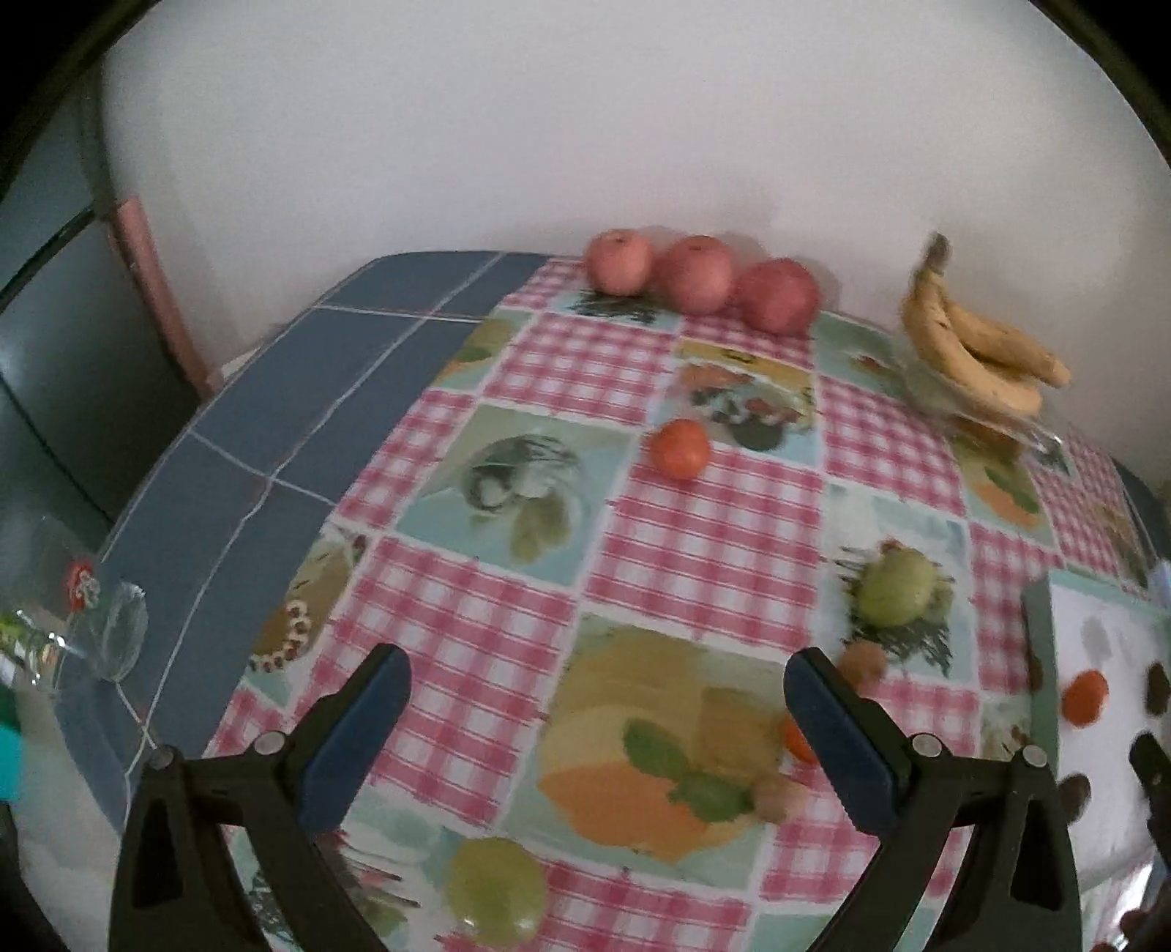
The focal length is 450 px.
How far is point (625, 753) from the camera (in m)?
0.18
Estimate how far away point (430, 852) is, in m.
0.15
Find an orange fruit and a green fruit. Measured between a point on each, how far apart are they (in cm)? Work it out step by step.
Orange fruit: pixel (681, 449), depth ~ 24.8 cm
Green fruit: pixel (895, 586), depth ~ 19.1 cm
Difference in the image plane ~ 12.8 cm
Depth difference = 24.8 - 19.1 = 5.7 cm
Distance = sqrt(difference in the image plane**2 + depth difference**2) = sqrt(12.8**2 + 5.7**2) = 14.0 cm
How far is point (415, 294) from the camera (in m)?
0.43
